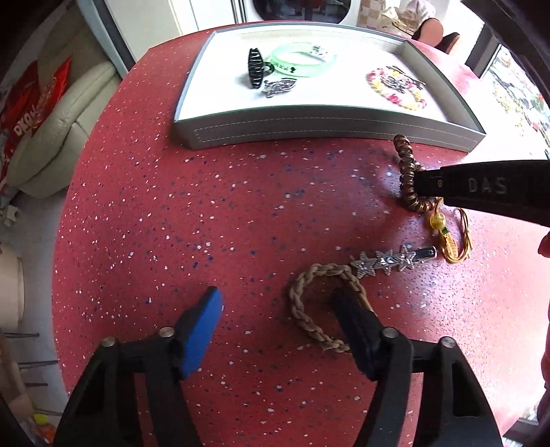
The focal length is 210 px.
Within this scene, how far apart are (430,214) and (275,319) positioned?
0.448 feet

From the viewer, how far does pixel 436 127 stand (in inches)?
4.81

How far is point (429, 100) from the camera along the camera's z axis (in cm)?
16.3

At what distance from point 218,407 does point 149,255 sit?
11.8 centimetres

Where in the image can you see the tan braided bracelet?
[309, 303]

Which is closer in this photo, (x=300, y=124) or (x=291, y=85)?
(x=300, y=124)

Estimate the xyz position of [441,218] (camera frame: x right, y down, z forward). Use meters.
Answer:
(0.118, -0.012, 0.119)

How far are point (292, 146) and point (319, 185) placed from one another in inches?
1.48

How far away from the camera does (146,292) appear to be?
127mm

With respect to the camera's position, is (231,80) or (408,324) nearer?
(408,324)

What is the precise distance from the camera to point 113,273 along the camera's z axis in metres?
0.132

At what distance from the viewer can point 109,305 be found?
125mm

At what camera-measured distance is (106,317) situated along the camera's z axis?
12.3 centimetres

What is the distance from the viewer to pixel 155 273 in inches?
5.12

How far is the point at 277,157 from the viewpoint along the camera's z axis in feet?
0.486

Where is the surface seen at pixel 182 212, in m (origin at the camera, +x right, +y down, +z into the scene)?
(-0.068, -0.016, 0.141)

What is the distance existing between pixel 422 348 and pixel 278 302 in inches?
3.30

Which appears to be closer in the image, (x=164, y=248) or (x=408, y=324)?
(x=408, y=324)
